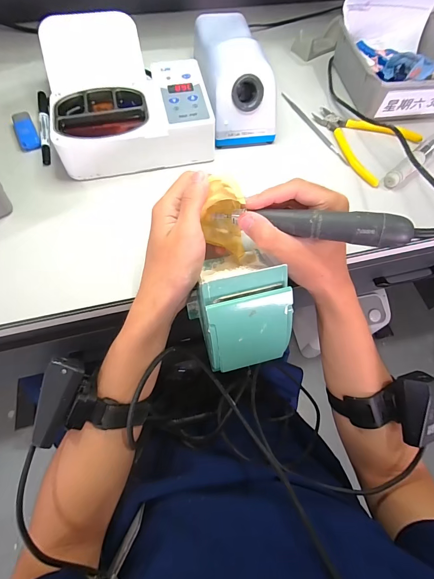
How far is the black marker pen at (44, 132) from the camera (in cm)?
42.2
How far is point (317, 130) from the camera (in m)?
0.448
